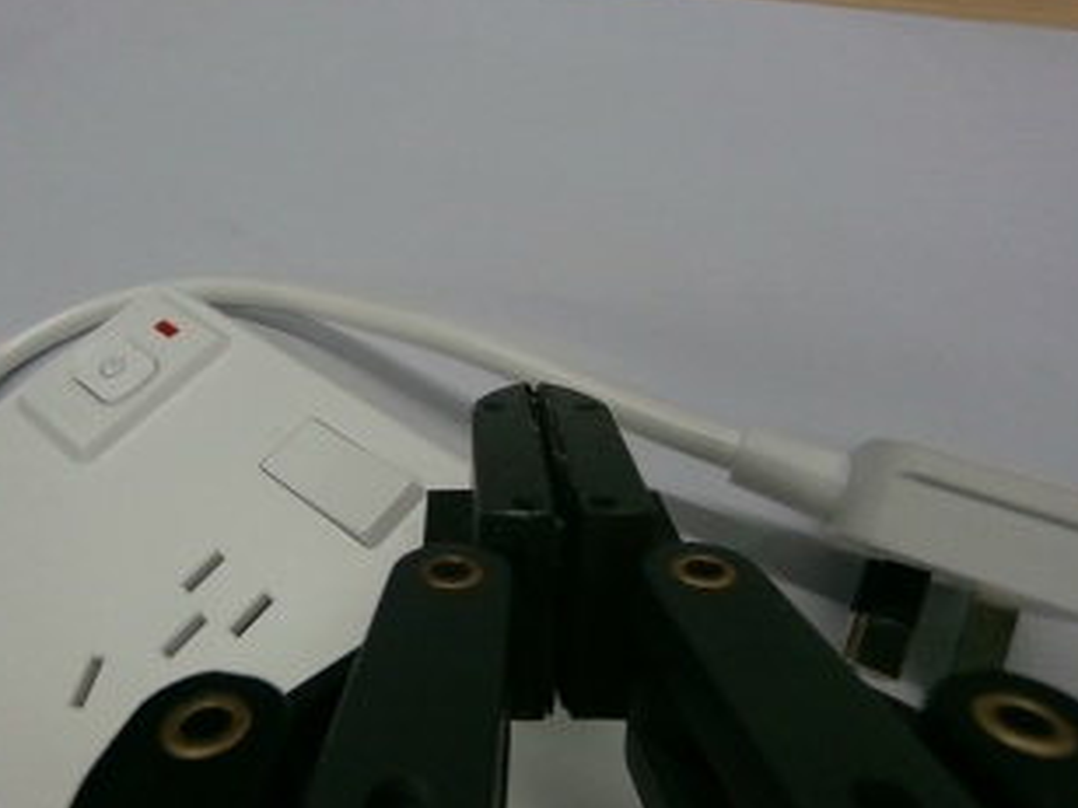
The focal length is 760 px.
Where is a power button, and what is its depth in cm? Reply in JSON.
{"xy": [110, 369], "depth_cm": 15.6}
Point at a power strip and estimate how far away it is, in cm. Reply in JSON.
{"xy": [152, 529], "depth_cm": 13.1}
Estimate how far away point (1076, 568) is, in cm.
10.0
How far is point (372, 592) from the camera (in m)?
0.118
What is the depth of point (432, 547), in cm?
7.4
